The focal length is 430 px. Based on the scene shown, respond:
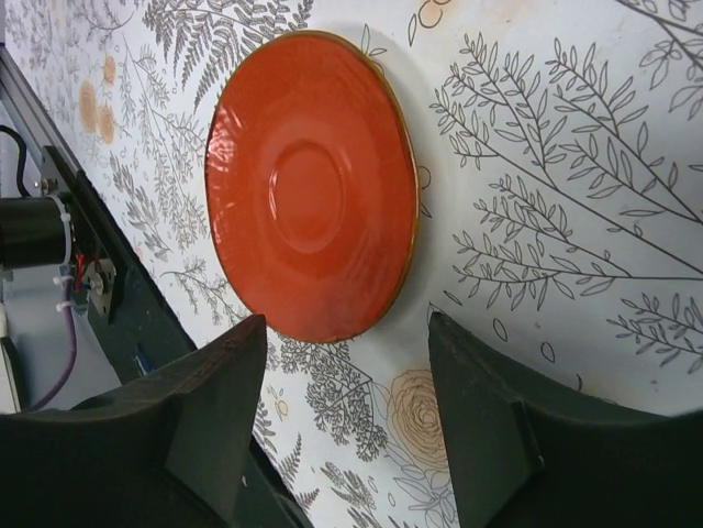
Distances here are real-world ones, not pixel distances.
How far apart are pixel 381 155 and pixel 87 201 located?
33.6 centimetres

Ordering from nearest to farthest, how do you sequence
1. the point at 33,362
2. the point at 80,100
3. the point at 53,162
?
1. the point at 80,100
2. the point at 53,162
3. the point at 33,362

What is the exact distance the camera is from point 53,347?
541 mm

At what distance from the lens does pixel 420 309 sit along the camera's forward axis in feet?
0.52

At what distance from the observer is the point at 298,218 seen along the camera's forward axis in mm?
176

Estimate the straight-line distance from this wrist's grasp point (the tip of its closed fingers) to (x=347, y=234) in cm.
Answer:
3.2

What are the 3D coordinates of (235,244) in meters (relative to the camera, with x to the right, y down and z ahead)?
(-0.054, -0.011, 0.201)

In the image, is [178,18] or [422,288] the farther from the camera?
[178,18]

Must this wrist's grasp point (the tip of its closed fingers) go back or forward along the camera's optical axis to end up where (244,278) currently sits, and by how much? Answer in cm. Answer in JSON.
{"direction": "forward", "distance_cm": 5.0}

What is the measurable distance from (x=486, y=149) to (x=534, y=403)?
0.08 metres

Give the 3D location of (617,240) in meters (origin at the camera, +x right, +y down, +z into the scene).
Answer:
(0.069, -0.007, 0.112)

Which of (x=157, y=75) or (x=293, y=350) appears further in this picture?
(x=157, y=75)

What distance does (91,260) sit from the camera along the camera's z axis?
0.37 m

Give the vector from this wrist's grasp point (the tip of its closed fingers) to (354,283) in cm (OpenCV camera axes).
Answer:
(0.2, -1.4, 0.7)

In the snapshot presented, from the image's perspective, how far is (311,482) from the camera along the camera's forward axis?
216mm

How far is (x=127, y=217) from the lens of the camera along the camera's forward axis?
32.2 cm

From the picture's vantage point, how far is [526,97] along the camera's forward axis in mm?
122

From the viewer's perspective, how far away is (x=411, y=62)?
145mm

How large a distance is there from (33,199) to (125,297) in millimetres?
125

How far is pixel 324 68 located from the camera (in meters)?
0.15

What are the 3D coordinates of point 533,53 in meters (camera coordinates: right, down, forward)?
(0.050, -0.060, 0.119)

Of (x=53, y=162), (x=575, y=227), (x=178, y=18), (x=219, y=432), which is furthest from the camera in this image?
(x=53, y=162)

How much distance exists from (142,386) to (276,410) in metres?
0.15

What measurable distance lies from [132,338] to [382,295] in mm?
286

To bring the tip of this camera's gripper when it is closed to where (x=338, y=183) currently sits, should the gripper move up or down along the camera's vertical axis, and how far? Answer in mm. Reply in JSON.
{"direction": "up", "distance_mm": 50}

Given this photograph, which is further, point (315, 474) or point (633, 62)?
point (315, 474)

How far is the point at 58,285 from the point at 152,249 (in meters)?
0.26
